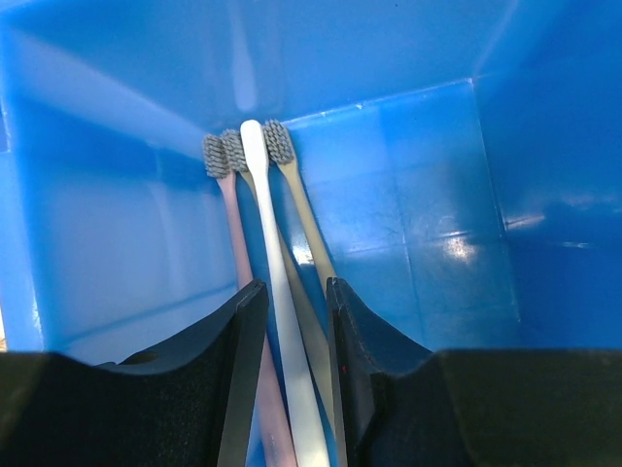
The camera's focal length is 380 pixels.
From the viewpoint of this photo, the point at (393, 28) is 116 mm away.
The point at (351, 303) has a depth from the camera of 112 mm.
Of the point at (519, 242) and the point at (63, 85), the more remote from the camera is the point at (519, 242).
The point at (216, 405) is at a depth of 72 mm.
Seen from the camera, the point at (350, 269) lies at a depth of 178 mm.
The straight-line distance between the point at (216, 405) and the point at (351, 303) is 52 mm.
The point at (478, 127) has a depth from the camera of 167 mm.
